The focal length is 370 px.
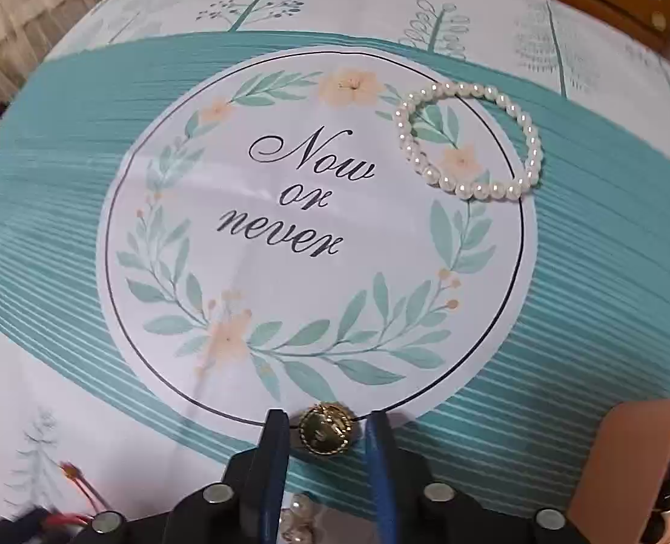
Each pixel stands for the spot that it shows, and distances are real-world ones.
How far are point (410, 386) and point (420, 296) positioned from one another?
0.034 m

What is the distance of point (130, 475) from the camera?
12.1 centimetres

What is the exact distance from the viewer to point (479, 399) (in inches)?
4.80

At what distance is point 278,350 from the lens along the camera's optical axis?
134 mm

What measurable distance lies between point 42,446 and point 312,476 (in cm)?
14.0

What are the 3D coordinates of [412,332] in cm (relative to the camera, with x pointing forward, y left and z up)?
(13.2, -2.9, -2.2)

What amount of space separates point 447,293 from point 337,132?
0.089m

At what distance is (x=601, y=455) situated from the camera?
101mm

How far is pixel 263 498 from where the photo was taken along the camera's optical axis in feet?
0.234

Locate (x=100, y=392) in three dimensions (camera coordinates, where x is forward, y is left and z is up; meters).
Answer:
(0.134, 0.104, -0.049)

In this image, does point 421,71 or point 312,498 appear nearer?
point 312,498

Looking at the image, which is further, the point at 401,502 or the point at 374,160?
the point at 374,160

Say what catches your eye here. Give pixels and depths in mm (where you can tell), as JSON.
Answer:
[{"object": "pearl bracelet", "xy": [469, 140]}, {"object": "peach tray", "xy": [630, 450], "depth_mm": 86}, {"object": "round gold ornament", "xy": [328, 431], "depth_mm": 121}]

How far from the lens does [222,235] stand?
152mm

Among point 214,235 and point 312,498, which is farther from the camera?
point 214,235

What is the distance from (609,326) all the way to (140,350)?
0.657ft

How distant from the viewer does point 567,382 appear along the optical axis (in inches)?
4.74

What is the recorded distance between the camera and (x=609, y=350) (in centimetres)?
12.3
